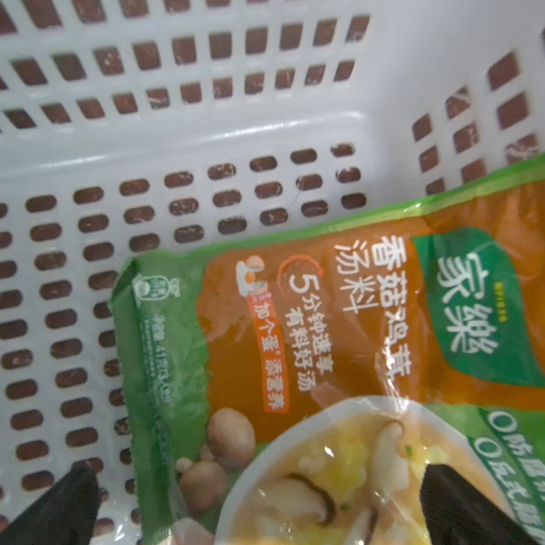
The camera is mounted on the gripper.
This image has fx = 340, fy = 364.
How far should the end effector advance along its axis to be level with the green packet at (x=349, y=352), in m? Close to 0.022 m.
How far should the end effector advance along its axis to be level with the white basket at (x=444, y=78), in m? Close to 0.058 m.
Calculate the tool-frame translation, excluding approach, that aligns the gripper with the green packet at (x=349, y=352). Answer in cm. Aligning the claw with the green packet at (x=349, y=352) in the gripper frame takes 2.7 cm to the right and 2.4 cm up.
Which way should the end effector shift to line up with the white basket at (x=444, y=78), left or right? Right, judging by the image.
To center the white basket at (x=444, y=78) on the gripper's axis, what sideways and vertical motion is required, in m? Move the gripper 0.057 m to the right and 0.094 m up.
